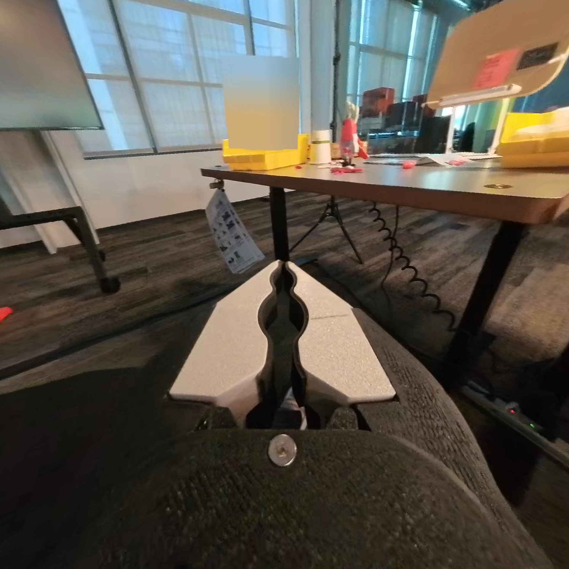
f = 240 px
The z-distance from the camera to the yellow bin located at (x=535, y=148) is 46cm.
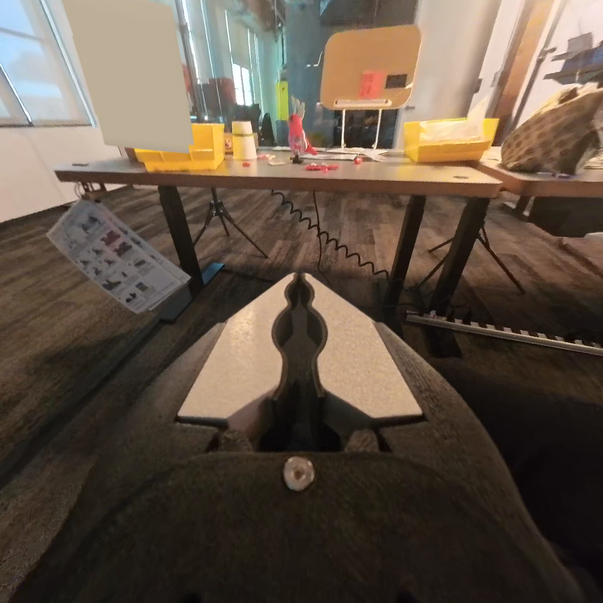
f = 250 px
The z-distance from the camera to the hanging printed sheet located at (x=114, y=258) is 100cm.
